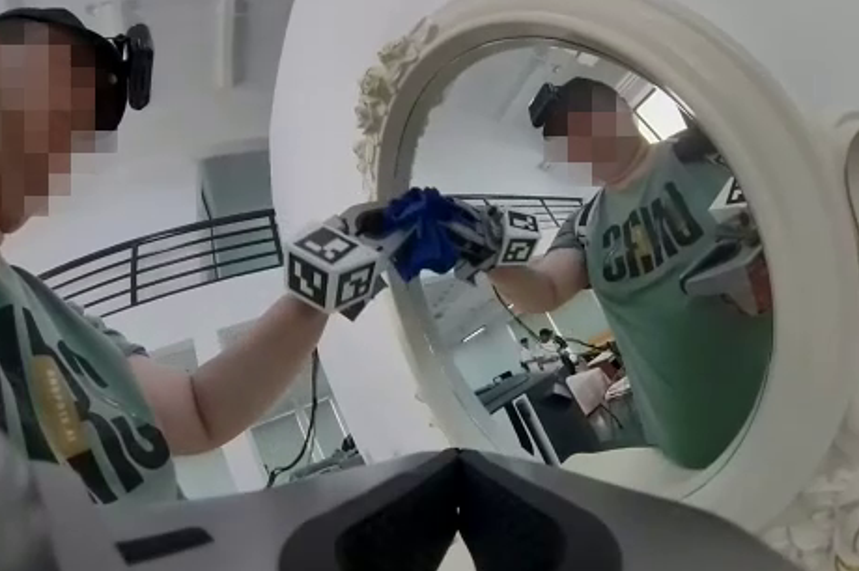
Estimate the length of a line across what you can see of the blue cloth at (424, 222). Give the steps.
Real span ≈ 12.8 cm
Edge pixels: (413, 188), (441, 273)
Span in the image = √((441 − 413)² + (273 − 188)²) = 89 px
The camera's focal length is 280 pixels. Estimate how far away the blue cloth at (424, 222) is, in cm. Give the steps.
Depth = focal length × real span / span in the image = 280 × 12.8 / 89 = 40.3 cm
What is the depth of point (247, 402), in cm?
33.8
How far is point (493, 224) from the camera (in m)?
0.428
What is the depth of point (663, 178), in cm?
44.1
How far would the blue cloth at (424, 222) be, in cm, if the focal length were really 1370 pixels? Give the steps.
Depth = focal length × real span / span in the image = 1370 × 12.8 / 89 = 197.0 cm
